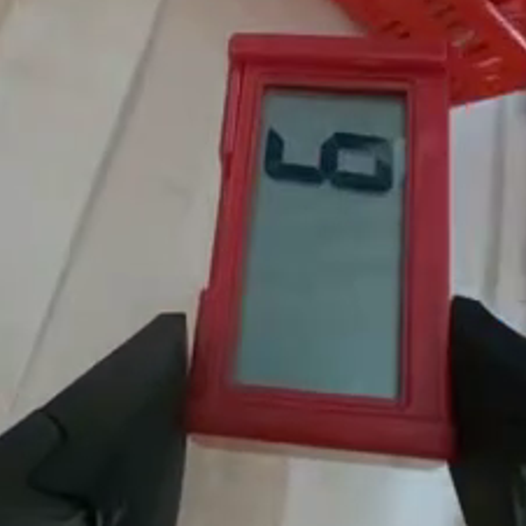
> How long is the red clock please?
Approx. 6 cm
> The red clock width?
Approx. 3 cm
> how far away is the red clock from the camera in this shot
Approx. 11 cm
